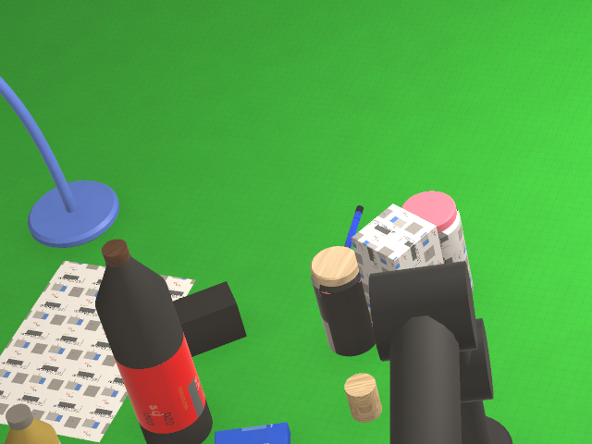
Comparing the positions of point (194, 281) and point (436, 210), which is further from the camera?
point (194, 281)

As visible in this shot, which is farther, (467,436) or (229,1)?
(229,1)

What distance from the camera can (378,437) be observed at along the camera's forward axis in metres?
2.260

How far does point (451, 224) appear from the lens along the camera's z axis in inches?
91.03

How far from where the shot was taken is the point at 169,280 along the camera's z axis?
2546mm

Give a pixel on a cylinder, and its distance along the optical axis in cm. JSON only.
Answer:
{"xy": [363, 398], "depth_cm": 225.3}

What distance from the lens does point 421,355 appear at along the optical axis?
6.014 ft

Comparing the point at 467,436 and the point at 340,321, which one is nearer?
the point at 467,436

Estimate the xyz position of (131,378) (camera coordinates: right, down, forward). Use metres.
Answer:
(-0.196, 0.187, 2.224)

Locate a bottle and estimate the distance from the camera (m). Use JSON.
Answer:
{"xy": [151, 351], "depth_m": 2.187}

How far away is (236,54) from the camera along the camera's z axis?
2.910 meters

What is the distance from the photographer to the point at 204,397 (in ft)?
7.577

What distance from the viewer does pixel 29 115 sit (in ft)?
8.402

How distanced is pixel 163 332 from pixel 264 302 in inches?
12.49

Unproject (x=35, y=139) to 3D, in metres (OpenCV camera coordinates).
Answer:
(-0.360, -0.115, 2.582)

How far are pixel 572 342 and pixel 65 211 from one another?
0.782 m

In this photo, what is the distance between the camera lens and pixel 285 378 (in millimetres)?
2364

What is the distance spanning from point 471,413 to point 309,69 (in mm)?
890

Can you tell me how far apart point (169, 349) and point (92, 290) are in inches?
15.28
